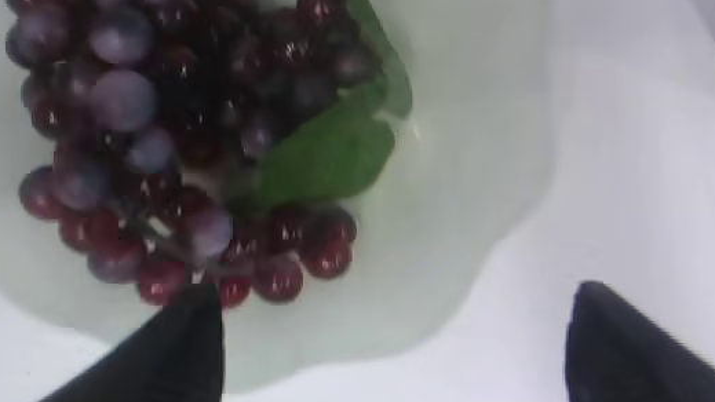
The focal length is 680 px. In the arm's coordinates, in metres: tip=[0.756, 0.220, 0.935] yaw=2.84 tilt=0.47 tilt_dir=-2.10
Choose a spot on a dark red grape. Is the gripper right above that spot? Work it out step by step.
Dark red grape: pixel (39, 200)
Spot straight below the gripper: (347, 267)
Error right in the picture ≈ -0.097 m
Error up in the picture ≈ 0.023 m
Picture right, in the arm's axes = (cos(yaw), sin(yaw)) = (cos(2.84), sin(2.84)) = (-0.955, 0.297)
Picture up, in the arm's axes = (-sin(yaw), cos(yaw)) = (-0.297, -0.955)
Move = error right × picture right + error up × picture up = -0.097 × (-0.955, 0.297) + 0.023 × (-0.297, -0.955) = (0.086, -0.051) m
New position = tip + move = (0.756, 0.220) + (0.086, -0.051) = (0.842, 0.169) m
Distance to move = √(0.086² + (-0.051)²) = 0.100 m
Lined up (within 0.02 m)? 0.100 ≥ 0.02, so no
